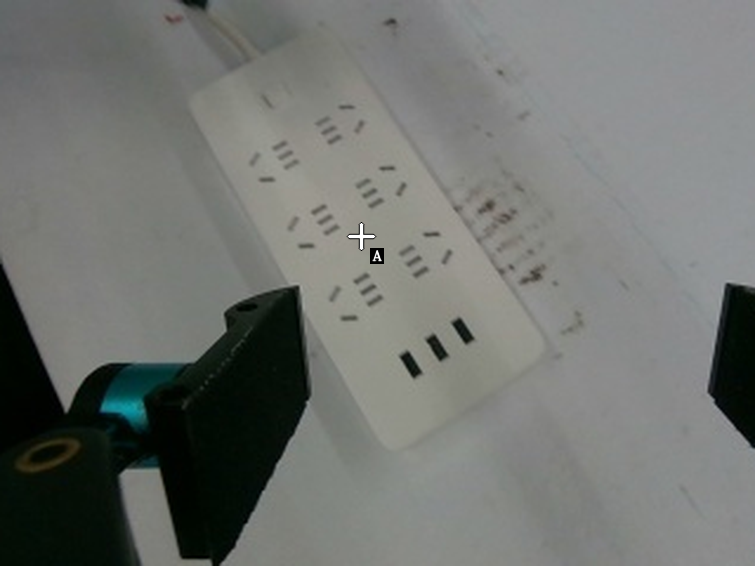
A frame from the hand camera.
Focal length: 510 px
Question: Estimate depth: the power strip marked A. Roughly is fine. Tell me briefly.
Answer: About 247 millimetres.

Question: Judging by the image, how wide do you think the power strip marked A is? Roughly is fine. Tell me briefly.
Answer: Something like 85 millimetres.

